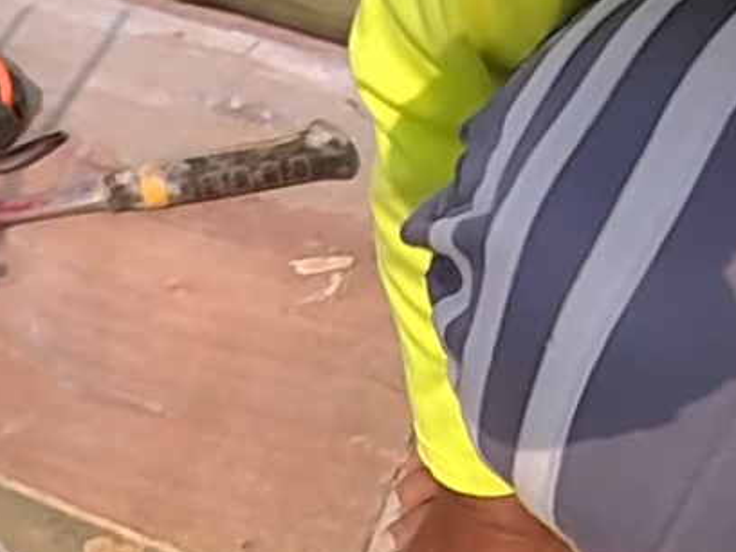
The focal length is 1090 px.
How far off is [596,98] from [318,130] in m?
0.512

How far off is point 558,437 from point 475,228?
0.150 feet

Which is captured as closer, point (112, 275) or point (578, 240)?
point (578, 240)

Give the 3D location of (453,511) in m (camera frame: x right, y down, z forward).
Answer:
(0.040, 0.111, 0.510)

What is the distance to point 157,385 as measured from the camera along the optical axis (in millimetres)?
619

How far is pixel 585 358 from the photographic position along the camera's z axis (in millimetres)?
196

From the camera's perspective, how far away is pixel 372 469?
1.951ft

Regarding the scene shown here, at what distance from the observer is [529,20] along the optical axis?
0.312m

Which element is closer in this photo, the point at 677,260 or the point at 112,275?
the point at 677,260

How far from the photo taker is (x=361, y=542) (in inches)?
22.32

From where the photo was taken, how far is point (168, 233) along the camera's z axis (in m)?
0.691

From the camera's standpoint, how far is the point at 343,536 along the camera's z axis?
56.9 centimetres

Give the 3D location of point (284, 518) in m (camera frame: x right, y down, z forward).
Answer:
(-0.045, 0.129, 0.574)

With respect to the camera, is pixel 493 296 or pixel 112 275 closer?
pixel 493 296

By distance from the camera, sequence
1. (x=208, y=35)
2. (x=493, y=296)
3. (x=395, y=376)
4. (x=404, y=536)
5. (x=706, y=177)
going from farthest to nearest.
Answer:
(x=208, y=35)
(x=395, y=376)
(x=404, y=536)
(x=493, y=296)
(x=706, y=177)

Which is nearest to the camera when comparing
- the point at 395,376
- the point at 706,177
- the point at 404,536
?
the point at 706,177

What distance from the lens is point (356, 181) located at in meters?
0.719

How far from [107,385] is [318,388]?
4.70 inches

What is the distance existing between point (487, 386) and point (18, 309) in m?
0.487

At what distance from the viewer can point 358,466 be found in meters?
0.595

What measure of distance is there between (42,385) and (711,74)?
493 mm

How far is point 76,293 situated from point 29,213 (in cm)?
6.4

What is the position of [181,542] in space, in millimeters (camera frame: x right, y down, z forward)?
(-97, 138, 562)
